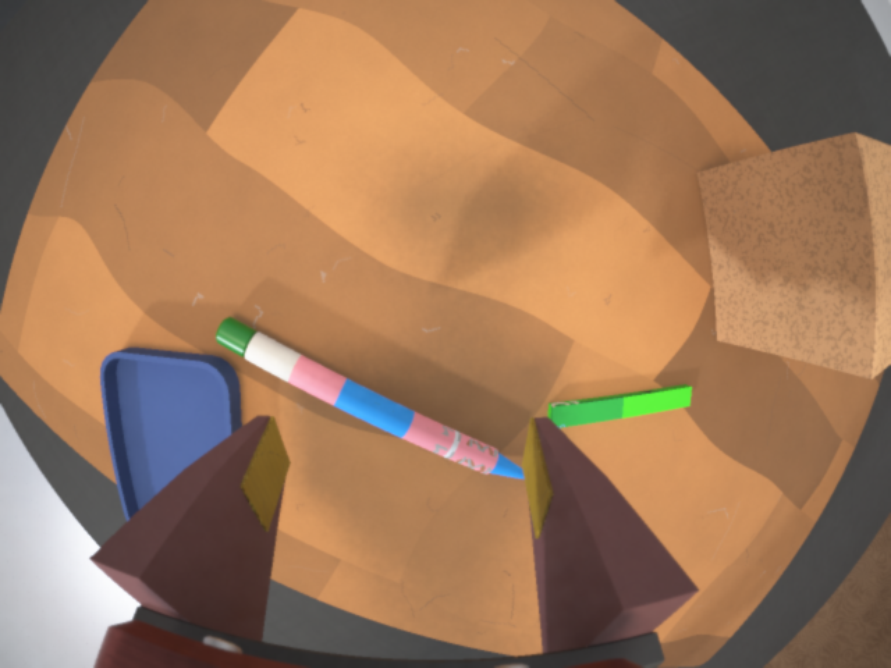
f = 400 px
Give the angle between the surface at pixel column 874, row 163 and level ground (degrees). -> 0
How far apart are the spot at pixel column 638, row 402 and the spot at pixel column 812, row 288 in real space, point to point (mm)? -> 75
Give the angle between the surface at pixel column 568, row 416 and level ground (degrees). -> 0
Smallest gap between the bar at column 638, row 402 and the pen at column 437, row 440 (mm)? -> 17
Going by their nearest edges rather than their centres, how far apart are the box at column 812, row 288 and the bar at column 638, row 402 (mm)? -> 24
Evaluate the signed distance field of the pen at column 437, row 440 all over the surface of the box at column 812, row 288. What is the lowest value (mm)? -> 94
